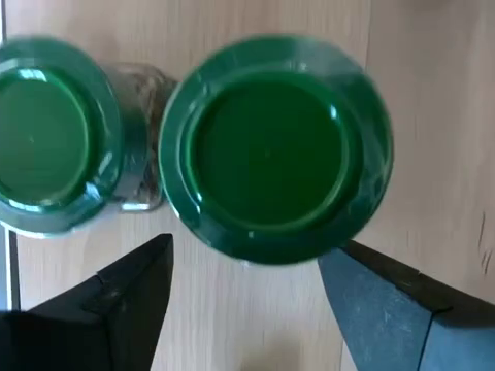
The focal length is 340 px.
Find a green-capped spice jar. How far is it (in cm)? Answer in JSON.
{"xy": [275, 149], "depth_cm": 6.1}
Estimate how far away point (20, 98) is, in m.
0.070
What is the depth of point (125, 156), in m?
0.071
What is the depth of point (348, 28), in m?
0.150
